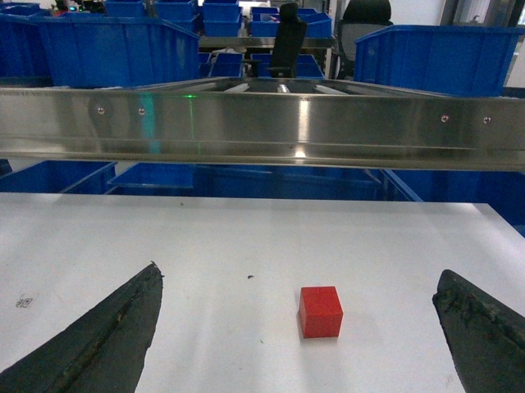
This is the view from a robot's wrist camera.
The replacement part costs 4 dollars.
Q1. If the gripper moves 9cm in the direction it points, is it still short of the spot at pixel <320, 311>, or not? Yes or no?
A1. Yes.

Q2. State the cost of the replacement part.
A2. The replacement part costs 4 dollars.

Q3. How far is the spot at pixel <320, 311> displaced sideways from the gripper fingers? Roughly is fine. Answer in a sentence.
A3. Measured left/right from the fingertips, the spot at pixel <320, 311> sits 3cm to the right.

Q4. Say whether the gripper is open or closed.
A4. It is open.

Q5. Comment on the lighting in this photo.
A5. The scene is brightly and fairly evenly lit, with the white surface clearly visible.

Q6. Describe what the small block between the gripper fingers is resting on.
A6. The small red block is on a white tabletop.

